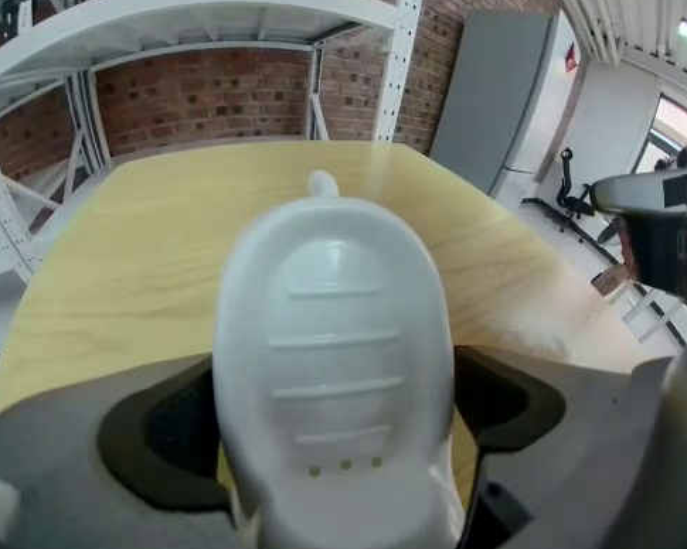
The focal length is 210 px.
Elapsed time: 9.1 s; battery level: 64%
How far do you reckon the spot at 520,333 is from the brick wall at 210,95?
Roughly 1137 millimeters in a straight line.

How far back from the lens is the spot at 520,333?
I'd estimate 151 millimeters.

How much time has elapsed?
9.1 s

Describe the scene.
A gripper holds a white, ridged plastic object with three small holes above a light wood-coloured table. Behind it are white metal shelving, a brick wall and a tall grey cabinet or fridge. An office chair and a window are visible off to the right.

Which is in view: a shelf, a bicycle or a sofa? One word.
Shelf

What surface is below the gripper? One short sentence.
It is a light wood-coloured tabletop.

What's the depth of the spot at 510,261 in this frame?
Its depth is about 209 millimeters.

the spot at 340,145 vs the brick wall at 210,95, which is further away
I'd go with the brick wall at 210,95.

